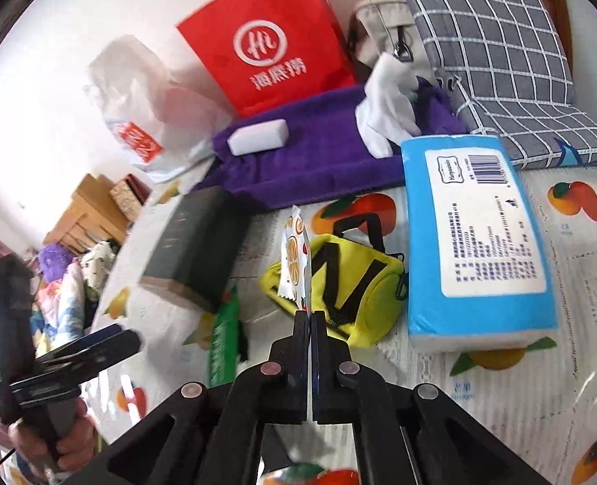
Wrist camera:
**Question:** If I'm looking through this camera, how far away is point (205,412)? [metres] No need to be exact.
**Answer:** 0.06 metres or so.

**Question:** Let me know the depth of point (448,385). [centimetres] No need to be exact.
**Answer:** The camera is 12 centimetres from point (448,385).

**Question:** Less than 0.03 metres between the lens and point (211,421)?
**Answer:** no

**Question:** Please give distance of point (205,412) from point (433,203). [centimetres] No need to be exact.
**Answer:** That's roughly 16 centimetres.

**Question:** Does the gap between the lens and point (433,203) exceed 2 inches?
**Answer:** yes

